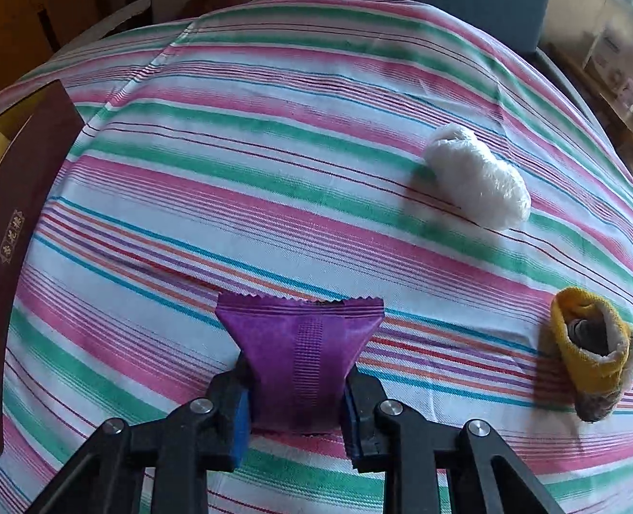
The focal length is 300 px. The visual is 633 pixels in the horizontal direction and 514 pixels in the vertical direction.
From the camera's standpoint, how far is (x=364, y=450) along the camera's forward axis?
0.07 metres

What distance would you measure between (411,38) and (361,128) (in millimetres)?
137

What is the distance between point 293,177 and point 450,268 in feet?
0.32

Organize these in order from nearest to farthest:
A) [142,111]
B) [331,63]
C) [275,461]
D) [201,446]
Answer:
1. [201,446]
2. [275,461]
3. [142,111]
4. [331,63]

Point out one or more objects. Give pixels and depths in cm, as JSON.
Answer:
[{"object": "white plastic wad", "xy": [477, 178], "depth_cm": 13.8}, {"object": "purple packet", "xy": [301, 347], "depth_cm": 8.9}, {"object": "striped tablecloth", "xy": [247, 154], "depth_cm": 16.6}]

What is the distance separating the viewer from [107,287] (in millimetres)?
121

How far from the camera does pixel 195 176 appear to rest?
0.16 metres

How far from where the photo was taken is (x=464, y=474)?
0.06 metres

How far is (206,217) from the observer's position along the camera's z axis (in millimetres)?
144

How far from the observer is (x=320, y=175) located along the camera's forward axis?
6.40 inches

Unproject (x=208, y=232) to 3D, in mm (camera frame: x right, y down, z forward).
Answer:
(-54, -13, 140)

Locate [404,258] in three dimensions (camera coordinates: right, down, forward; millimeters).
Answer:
(44, 0, 144)

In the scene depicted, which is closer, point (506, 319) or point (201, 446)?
point (201, 446)

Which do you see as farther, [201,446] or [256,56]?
[256,56]

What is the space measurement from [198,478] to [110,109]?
28.2 centimetres

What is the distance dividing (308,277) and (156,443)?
3.70 inches

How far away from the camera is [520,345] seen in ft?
0.42

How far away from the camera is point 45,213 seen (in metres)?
0.13
